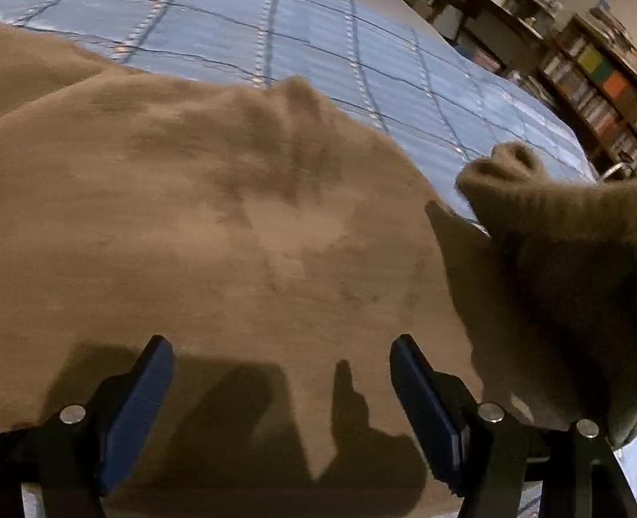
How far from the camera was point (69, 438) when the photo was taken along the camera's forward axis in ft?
0.188

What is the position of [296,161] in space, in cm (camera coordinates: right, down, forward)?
(-1.2, -5.7, 20.5)

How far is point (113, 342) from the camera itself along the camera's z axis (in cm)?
13.1

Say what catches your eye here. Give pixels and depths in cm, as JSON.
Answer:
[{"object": "blue checked bedspread", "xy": [223, 15], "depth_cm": 36.2}]

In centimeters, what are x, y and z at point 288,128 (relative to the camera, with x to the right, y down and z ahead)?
(-1.7, -7.7, 20.5)

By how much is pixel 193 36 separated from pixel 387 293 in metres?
0.322

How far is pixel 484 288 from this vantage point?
9.18 inches

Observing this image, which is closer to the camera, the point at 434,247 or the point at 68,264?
the point at 68,264

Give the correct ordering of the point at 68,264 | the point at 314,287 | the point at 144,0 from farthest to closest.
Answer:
the point at 144,0 > the point at 314,287 > the point at 68,264

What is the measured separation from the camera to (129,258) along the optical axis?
0.498 ft

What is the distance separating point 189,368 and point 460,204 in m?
0.311

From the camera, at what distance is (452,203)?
349 millimetres

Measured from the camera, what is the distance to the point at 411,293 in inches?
8.22

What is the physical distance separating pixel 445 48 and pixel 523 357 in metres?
0.647

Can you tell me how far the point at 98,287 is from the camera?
0.139 meters

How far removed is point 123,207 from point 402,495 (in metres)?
0.195

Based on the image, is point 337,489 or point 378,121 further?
point 378,121

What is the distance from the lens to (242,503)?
11.9 centimetres
